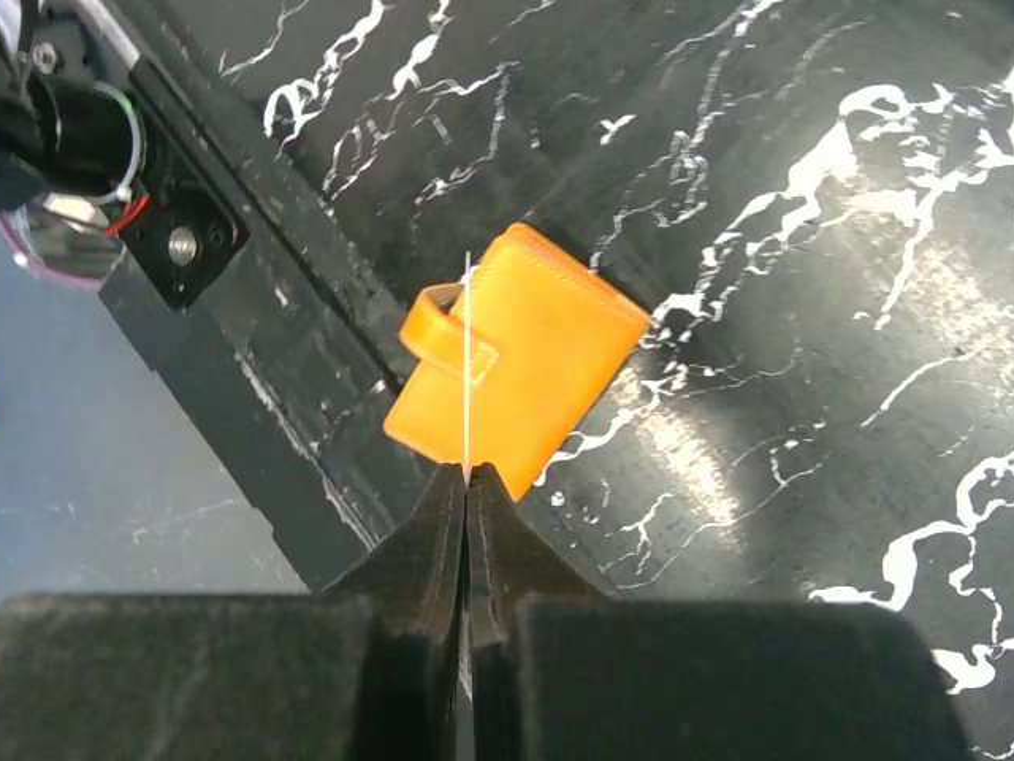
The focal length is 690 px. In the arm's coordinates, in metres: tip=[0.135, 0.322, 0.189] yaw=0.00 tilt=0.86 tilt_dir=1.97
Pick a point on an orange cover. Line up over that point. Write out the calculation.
Orange cover: pixel (555, 325)
Spot straight below the gripper: (627, 392)
Gap right in the image: about -0.024 m
Gap up in the image: about 0.031 m
Image right, in the arm's axes = (cos(yaw), sin(yaw)) = (cos(0.00), sin(0.00)) = (1.000, 0.000)
Image up, in the arm's axes = (-sin(yaw), cos(yaw)) = (0.000, 1.000)
Move = gap right * image right + gap up * image up = -0.024 * (1.000, 0.000) + 0.031 * (0.000, 1.000) = (-0.024, 0.031) m
New position = tip + move = (0.135, 0.322) + (-0.024, 0.031) = (0.111, 0.353) m
Length of the move = sqrt((-0.024)^2 + 0.031^2) = 0.039 m
Lined up to begin with (within 0.02 m)? 0.039 >= 0.02, so no
